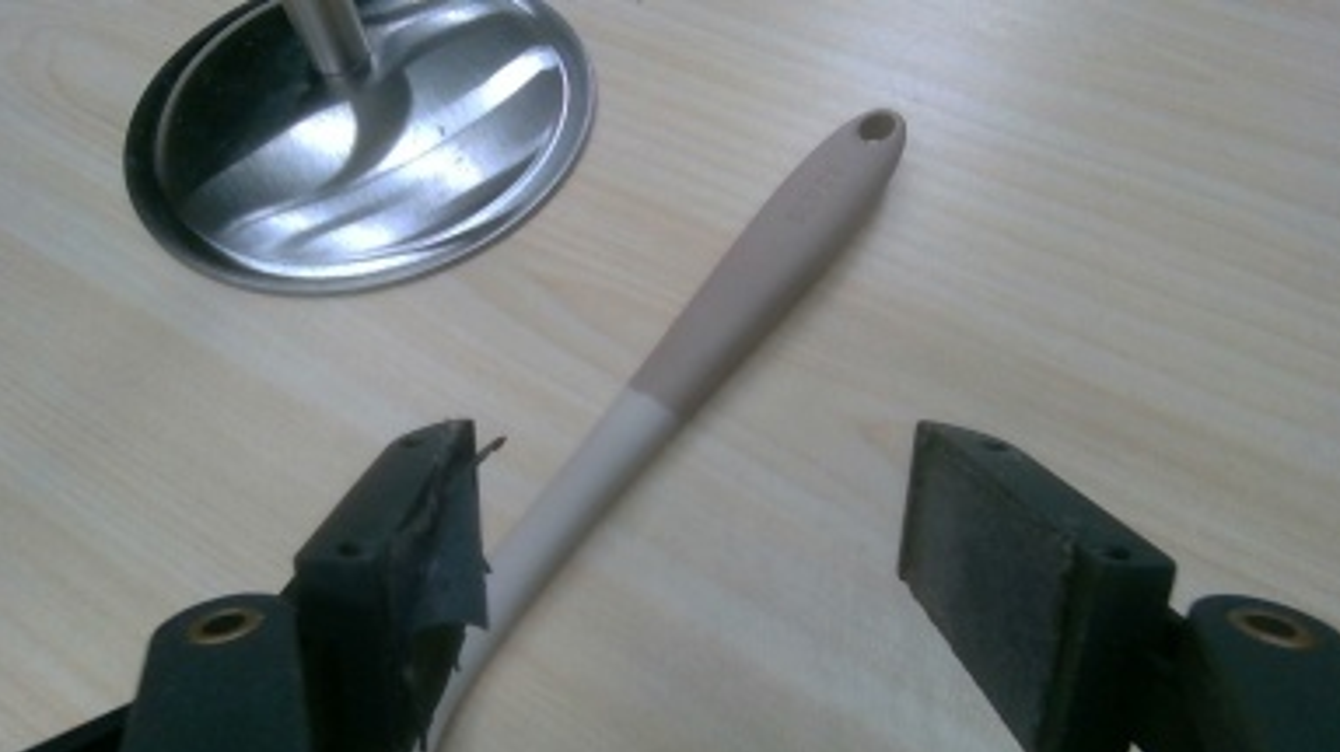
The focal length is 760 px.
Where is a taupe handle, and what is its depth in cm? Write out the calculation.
Location: (809, 218)
Endpoints: (744, 235), (806, 285)
Size in the image = √((806 - 744)² + (285 - 235)²) = 80 px
Actual size ≈ 2.1 cm
Distance = focal length · actual size / size in the image = 760 · 2.1 / 80 = 19.9 cm
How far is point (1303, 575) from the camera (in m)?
0.169
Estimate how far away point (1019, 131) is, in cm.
23.3
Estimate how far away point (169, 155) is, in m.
0.231
